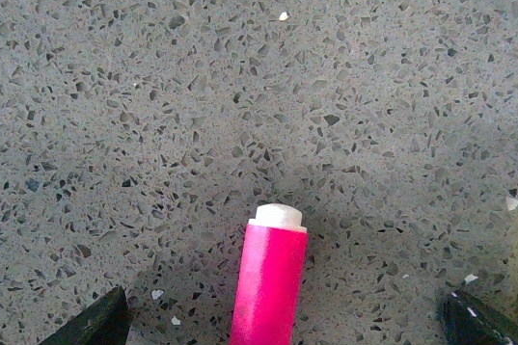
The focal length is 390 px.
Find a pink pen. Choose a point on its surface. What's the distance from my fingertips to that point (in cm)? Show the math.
Where the fingertips would meet: pixel (277, 301), depth ≈ 10.0 cm
Pink pen: pixel (276, 236), depth ≈ 9.2 cm
Forward = object depth − fingertip depth = 9.2 − 10.0 = -0.8 cm
Right of the fingertips ≈ -0.1 cm
Down from the fingertips ≈ -1.7 cm
Total distance = √(forward² + right² + down²) = √((-0.8)² + (-0.1)² + (-1.7)²) = 1.9 cm
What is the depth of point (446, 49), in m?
0.104
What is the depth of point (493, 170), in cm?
10.1
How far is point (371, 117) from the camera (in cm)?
10.4
